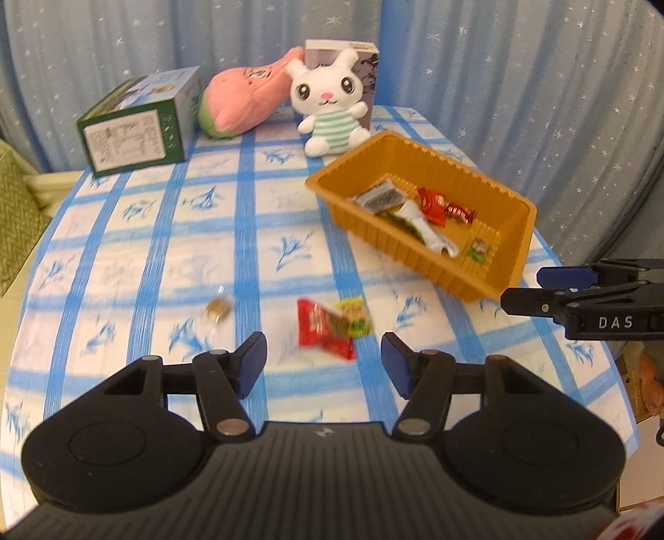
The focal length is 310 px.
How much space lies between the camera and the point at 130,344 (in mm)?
277

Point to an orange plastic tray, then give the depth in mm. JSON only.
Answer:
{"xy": [514, 266], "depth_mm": 300}

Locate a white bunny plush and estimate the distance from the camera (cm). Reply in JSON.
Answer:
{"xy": [332, 104], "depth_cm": 46.1}

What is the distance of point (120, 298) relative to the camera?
311 millimetres

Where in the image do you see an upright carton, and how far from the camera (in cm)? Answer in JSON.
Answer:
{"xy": [368, 66], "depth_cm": 48.2}

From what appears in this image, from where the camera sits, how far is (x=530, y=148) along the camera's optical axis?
783 mm

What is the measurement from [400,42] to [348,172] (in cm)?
51.2

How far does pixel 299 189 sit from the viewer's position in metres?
0.457

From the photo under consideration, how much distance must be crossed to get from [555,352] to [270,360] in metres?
0.341

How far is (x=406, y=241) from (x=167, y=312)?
0.268 metres

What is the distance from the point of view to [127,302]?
30.9 cm

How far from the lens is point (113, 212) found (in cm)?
40.3

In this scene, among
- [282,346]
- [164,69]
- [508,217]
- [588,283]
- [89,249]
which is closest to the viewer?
[588,283]

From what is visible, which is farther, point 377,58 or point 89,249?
point 377,58

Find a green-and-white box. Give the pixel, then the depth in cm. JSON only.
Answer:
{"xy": [136, 123], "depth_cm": 41.8}

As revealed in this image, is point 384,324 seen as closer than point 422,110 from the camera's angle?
Yes

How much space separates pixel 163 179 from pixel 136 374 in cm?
47.7

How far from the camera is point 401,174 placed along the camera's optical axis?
0.481 metres

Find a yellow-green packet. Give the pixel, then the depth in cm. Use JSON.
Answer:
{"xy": [354, 317], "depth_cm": 30.8}

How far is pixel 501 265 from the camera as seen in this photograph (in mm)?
345

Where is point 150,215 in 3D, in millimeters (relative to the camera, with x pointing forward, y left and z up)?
(402, 255, 69)

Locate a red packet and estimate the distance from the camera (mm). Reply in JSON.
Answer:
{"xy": [322, 327], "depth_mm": 269}

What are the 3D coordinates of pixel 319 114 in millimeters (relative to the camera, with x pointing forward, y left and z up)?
(477, 8, 249)
